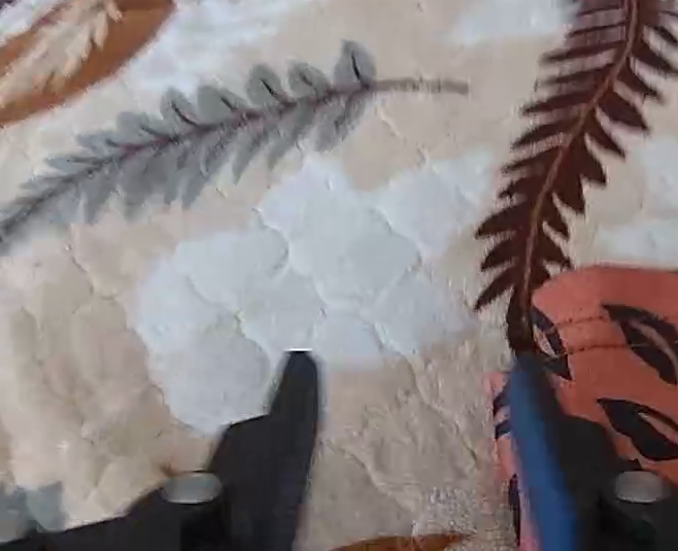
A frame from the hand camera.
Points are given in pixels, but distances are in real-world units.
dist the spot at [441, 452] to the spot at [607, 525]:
4 inches
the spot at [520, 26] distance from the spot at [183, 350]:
8 inches
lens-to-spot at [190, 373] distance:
7 inches
